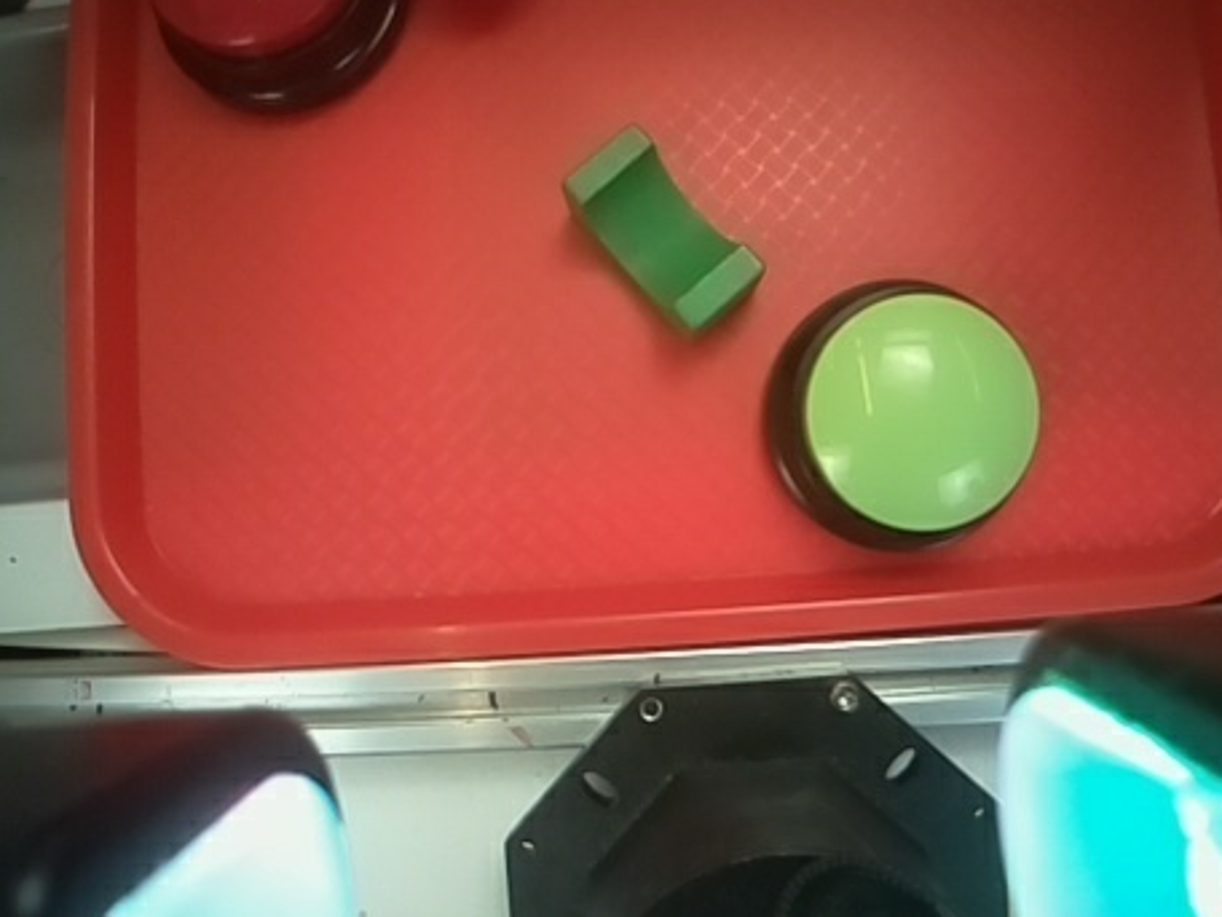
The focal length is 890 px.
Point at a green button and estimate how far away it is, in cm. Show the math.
Position in the image: (920, 406)
Endpoints: (921, 293), (921, 532)
Apparent size = 532 − 293 = 239 px
Actual size ≈ 7.4 cm
Distance = focal length × actual size ÷ apparent size = 890 × 7.4 ÷ 239 = 27.6 cm
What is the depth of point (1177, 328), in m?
0.310
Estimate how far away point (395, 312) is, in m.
0.310
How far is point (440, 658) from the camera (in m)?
0.291
